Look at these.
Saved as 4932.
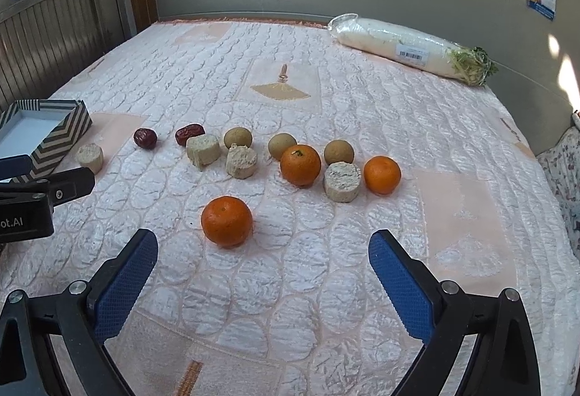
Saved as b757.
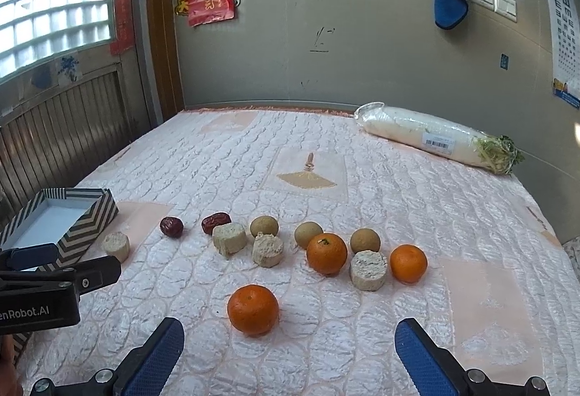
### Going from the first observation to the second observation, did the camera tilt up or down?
up

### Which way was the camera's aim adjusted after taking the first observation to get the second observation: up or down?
up

